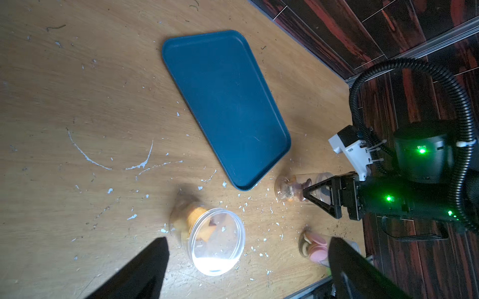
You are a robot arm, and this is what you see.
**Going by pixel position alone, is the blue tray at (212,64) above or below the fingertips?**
Above

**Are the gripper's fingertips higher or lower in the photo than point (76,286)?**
Higher

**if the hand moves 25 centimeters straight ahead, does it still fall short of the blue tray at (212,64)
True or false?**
True

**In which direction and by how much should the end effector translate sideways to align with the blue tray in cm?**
7.1 centimeters left

